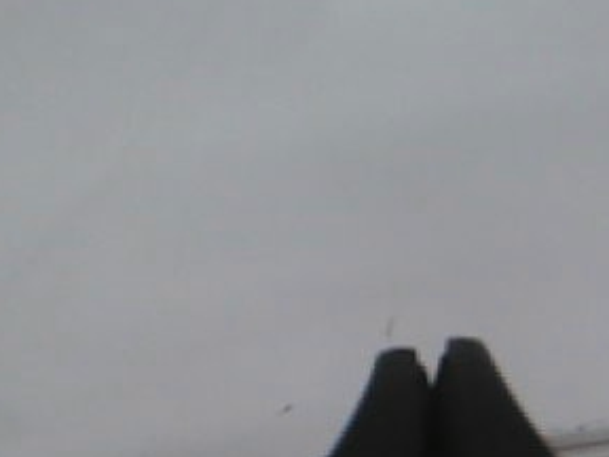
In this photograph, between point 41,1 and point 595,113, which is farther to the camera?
point 41,1

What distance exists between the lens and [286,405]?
202mm

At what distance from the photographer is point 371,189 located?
0.668 feet

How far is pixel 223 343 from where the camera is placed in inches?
8.17

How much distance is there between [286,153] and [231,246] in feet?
0.070

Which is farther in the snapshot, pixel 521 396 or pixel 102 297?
pixel 102 297

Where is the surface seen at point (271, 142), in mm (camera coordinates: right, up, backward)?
(-7, 17, -211)

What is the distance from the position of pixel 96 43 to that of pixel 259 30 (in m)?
0.036

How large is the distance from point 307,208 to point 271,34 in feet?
0.124

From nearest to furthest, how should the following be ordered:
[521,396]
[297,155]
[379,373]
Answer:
[379,373], [521,396], [297,155]

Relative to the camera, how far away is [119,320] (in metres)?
0.215

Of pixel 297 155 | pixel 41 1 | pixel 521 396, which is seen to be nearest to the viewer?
pixel 521 396

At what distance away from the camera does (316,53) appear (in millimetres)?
212

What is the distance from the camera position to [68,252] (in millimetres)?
220

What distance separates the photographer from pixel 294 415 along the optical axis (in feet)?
0.660

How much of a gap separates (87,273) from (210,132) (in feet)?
0.123

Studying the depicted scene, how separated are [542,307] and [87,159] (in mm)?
99

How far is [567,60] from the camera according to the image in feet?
0.644

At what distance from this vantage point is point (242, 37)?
0.712 ft

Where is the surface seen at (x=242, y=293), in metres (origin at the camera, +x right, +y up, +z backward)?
(-0.012, -0.012, -0.208)

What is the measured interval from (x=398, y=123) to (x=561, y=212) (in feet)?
0.121

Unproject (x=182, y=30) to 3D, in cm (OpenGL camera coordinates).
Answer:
(-2.6, 4.2, -22.1)

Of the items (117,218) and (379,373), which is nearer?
(379,373)
